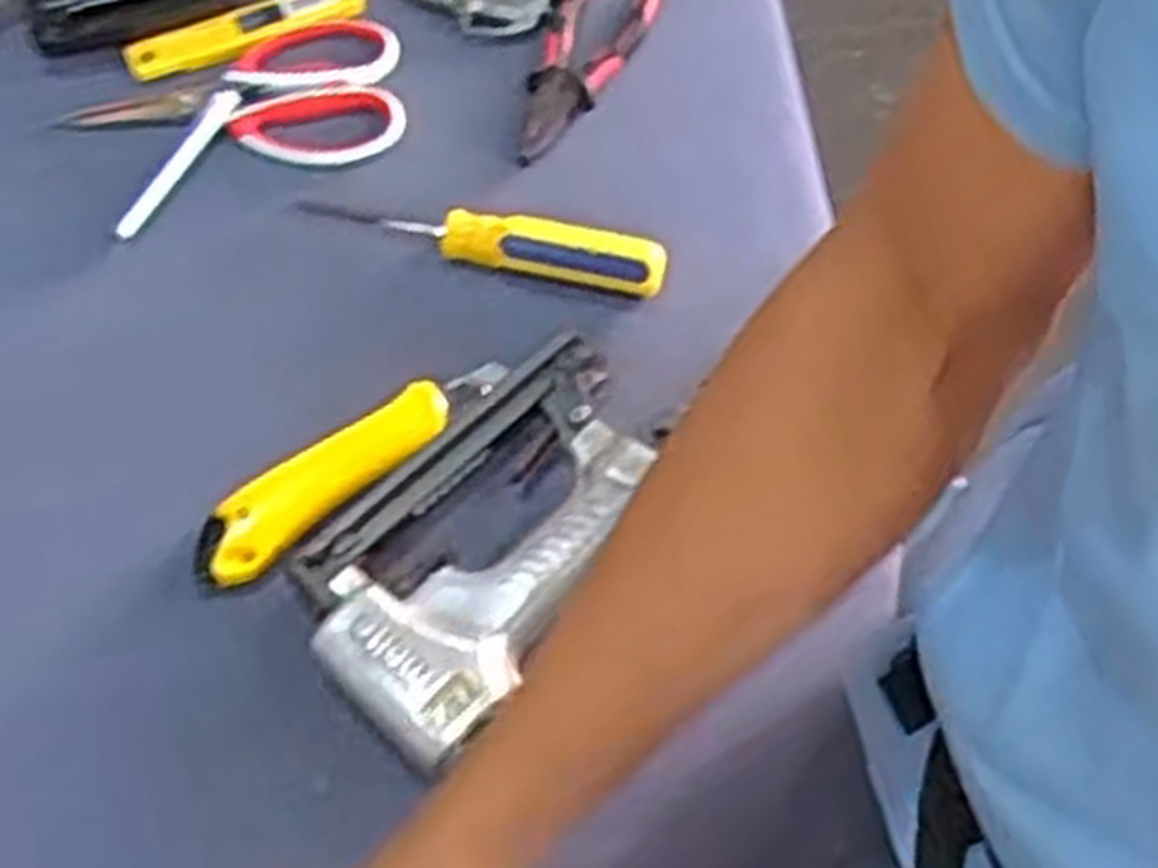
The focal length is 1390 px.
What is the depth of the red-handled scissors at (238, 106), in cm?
75.5
